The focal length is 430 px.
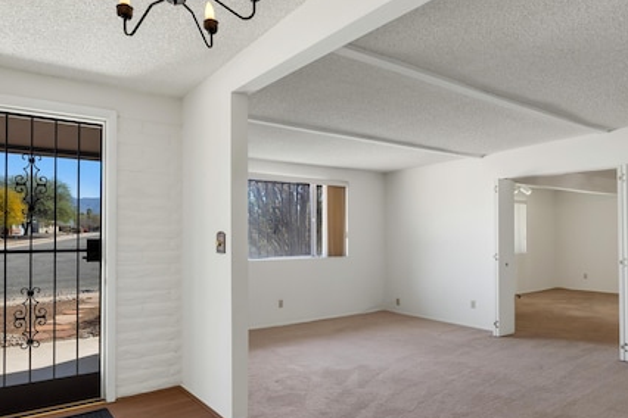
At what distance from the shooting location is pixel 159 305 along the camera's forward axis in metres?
3.44

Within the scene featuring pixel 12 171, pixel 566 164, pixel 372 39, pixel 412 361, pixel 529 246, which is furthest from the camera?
pixel 529 246

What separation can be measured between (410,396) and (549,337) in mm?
2948

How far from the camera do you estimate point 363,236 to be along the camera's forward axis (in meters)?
7.34

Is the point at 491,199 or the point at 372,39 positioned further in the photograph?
the point at 491,199

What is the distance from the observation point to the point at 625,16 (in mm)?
2432

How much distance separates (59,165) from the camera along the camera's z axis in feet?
12.9

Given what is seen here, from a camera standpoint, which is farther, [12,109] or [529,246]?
[529,246]

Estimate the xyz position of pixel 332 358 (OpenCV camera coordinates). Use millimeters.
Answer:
(191, 1581, 4467)

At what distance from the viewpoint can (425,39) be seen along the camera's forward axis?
8.71 ft

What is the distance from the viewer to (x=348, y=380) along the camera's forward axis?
3.75 m

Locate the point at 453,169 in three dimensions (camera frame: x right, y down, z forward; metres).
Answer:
(2.09, -0.57, 6.60)

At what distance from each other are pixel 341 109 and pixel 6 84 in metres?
2.55

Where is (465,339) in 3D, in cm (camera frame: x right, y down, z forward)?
(187, 163, 532)

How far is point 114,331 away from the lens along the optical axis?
3.21m

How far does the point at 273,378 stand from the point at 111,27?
2.97 metres

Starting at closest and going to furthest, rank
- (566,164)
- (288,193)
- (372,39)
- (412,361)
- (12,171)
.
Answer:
1. (372,39)
2. (12,171)
3. (412,361)
4. (566,164)
5. (288,193)

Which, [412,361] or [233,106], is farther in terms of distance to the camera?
[412,361]

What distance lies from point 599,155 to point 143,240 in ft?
16.1

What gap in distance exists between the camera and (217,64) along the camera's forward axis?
3.01 meters

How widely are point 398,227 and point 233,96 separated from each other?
198 inches

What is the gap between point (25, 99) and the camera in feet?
9.97

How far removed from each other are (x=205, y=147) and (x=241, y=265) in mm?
968
